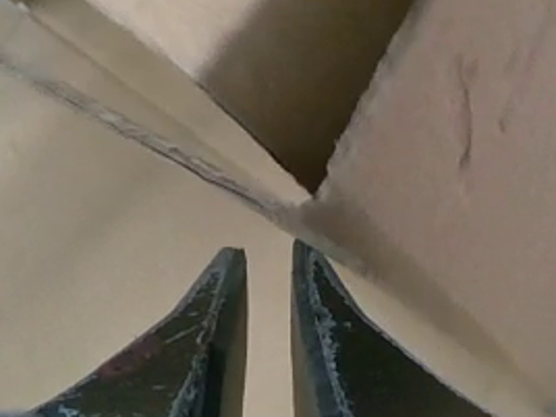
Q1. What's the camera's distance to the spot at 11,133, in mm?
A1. 344

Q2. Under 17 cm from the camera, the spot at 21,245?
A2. No

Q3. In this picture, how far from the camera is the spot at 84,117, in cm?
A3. 33.0

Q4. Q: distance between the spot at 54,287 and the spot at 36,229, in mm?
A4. 27

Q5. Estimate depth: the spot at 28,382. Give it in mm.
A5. 307

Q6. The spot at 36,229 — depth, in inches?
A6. 12.8

